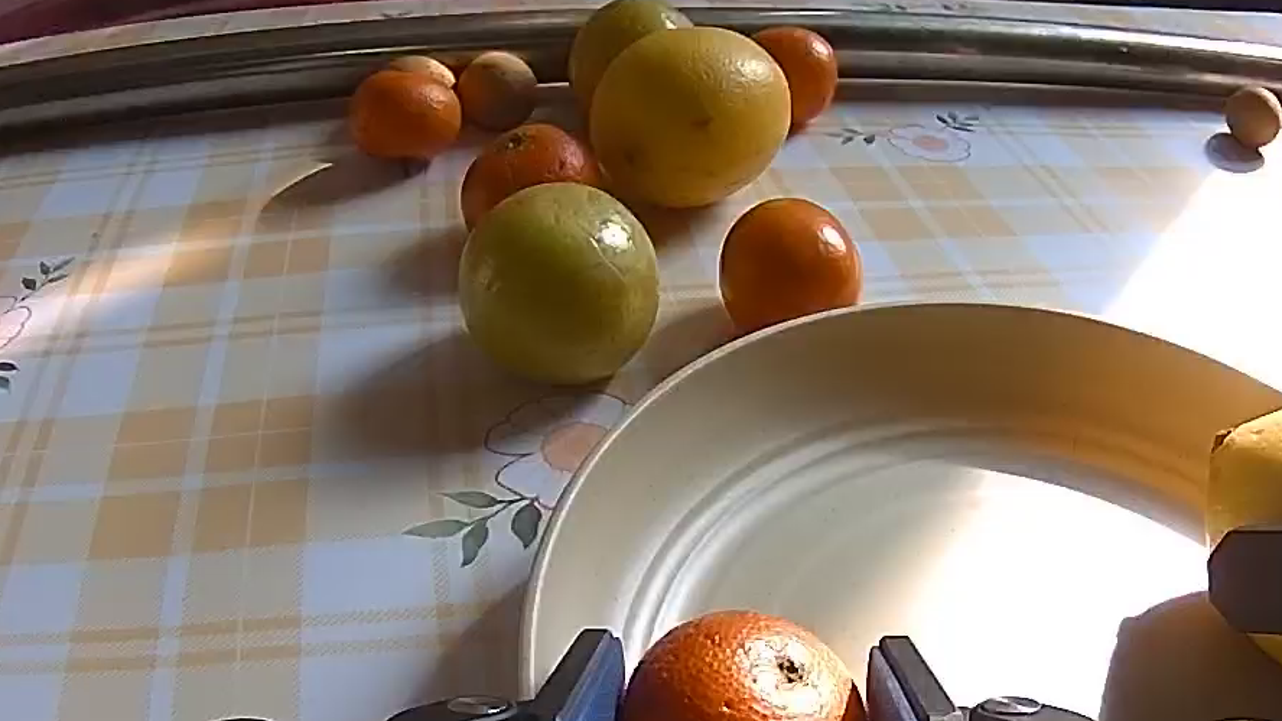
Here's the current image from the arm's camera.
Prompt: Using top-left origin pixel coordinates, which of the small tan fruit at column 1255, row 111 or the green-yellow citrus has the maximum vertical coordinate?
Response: the green-yellow citrus

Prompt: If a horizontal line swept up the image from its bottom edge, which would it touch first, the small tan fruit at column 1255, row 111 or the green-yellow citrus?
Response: the green-yellow citrus

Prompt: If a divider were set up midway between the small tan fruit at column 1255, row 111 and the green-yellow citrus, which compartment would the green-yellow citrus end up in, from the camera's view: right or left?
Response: left

